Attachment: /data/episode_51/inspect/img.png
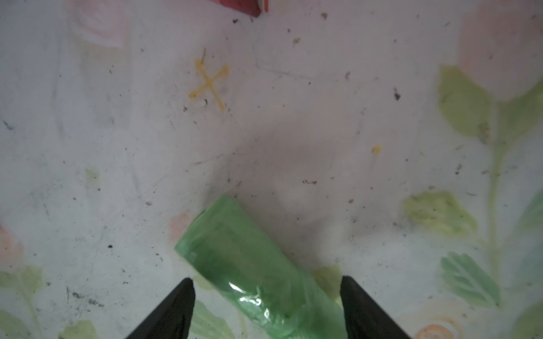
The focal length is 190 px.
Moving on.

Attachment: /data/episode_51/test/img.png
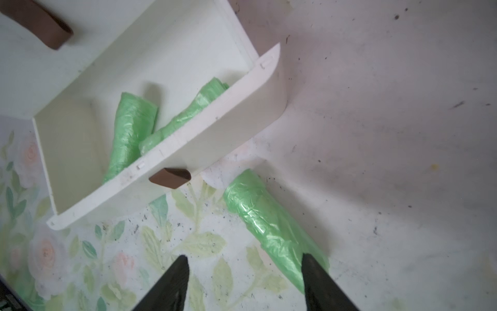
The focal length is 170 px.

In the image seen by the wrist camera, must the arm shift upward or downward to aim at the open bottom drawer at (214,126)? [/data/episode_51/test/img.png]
up
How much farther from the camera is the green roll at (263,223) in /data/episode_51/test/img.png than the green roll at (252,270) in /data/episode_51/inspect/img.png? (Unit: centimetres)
6.2 cm
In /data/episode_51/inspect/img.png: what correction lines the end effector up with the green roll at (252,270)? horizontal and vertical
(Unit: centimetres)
0.7 cm to the left / 1.1 cm up
